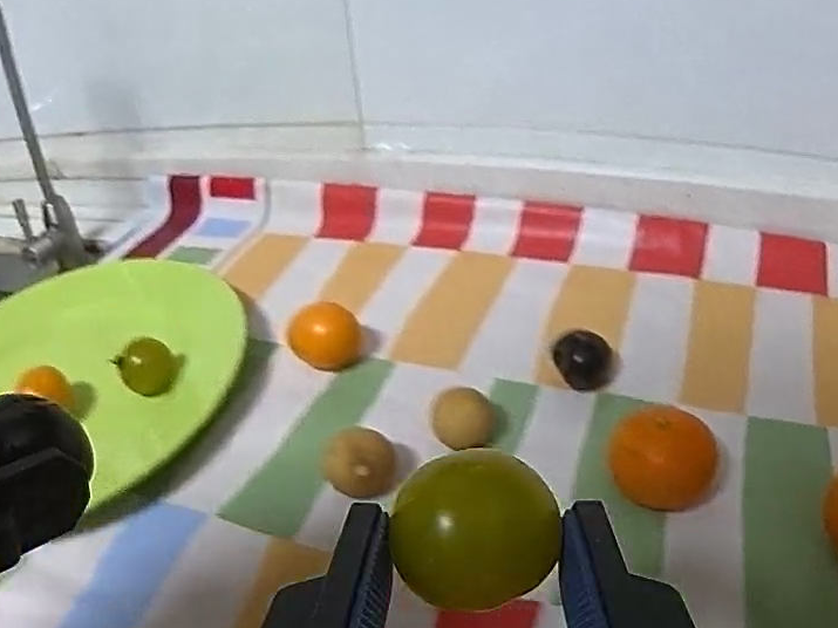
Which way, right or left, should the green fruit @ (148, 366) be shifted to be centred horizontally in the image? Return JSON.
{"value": "right"}
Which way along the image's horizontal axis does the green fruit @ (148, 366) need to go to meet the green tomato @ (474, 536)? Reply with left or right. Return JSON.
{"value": "right"}
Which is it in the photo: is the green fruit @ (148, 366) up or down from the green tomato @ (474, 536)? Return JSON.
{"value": "up"}
